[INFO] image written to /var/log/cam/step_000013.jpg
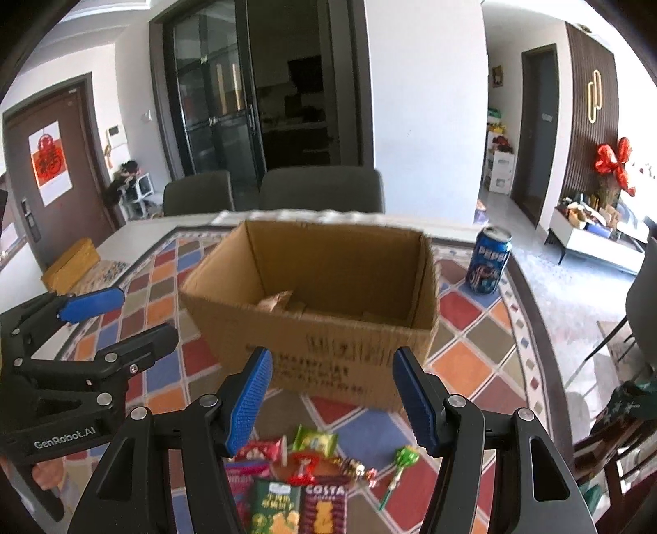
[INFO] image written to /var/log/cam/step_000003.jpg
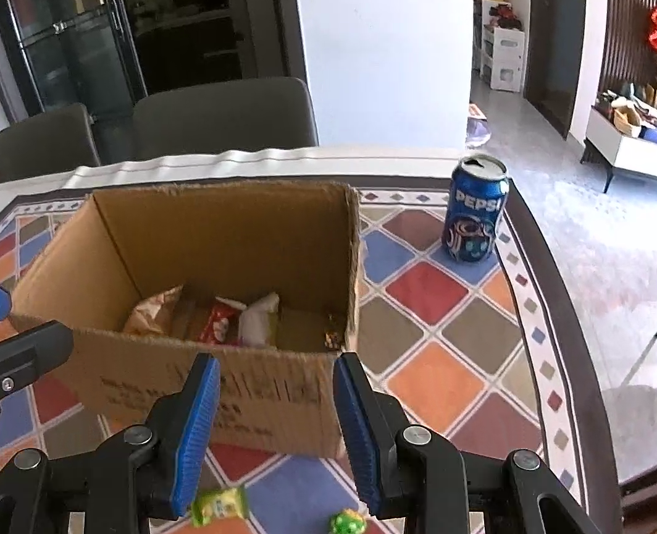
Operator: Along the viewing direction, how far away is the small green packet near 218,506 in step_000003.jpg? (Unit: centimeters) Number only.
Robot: 22.2
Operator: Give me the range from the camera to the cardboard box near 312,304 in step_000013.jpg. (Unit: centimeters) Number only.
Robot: 36.9
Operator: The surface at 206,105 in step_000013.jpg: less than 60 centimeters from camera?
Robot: no
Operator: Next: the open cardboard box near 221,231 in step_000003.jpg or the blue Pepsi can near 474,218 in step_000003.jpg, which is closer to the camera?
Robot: open cardboard box
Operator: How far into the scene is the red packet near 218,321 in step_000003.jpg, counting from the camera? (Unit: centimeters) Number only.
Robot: 32.8
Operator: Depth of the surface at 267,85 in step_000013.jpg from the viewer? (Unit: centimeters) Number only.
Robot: 263.9
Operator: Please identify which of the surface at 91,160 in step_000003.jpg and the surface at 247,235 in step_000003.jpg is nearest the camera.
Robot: surface at 247,235 in step_000003.jpg
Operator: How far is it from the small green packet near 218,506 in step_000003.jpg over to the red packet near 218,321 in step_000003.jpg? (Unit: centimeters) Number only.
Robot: 16.3
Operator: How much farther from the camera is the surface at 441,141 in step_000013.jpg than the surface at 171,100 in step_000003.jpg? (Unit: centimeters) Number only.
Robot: 41.7
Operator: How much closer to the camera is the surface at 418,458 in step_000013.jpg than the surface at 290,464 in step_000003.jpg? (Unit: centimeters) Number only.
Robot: 5.6
